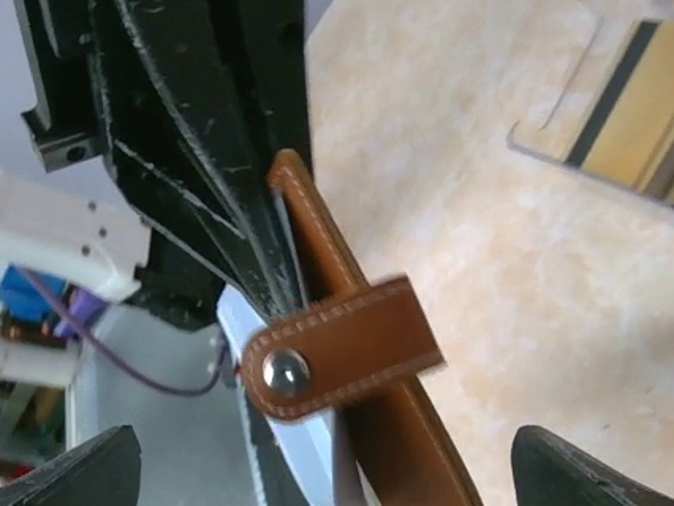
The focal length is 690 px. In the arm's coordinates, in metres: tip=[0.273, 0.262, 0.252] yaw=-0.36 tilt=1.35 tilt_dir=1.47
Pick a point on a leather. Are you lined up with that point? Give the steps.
Leather: at (364, 342)
Spot straight below the gripper: (388, 452)
Gap right in the picture ≈ 0.017 m, after correcting for the viewing angle (in raw pixels, the point is left of the landing spot)
Gap up in the picture ≈ 0.018 m
Picture right, in the arm's axes = (cos(yaw), sin(yaw)) = (cos(-0.36), sin(-0.36)) = (0.936, -0.352)
Picture up, in the arm's axes = (-sin(yaw), cos(yaw)) = (0.352, 0.936)
Move = gap right × picture right + gap up × picture up = 0.017 × (0.936, -0.352) + 0.018 × (0.352, 0.936) = (0.022, 0.011) m
New position = tip + move = (0.273, 0.262) + (0.022, 0.011) = (0.295, 0.273) m
Distance to move = √(0.022² + 0.011²) = 0.025 m
Lined up (within 0.02 m)? 0.025 ≥ 0.02, so no
